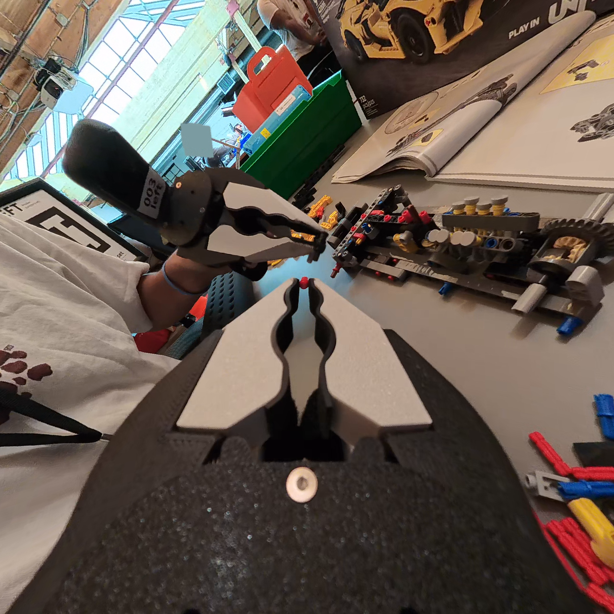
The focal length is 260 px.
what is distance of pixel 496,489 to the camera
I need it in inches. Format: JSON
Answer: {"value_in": 2.1}
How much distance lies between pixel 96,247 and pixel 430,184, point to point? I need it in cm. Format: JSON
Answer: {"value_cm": 85.7}
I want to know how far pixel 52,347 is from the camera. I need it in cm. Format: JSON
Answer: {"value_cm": 25.5}
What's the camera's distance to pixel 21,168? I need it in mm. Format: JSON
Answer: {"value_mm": 4372}
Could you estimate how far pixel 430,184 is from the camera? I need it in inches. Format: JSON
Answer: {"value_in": 10.3}
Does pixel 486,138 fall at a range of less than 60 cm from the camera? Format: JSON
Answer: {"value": true}
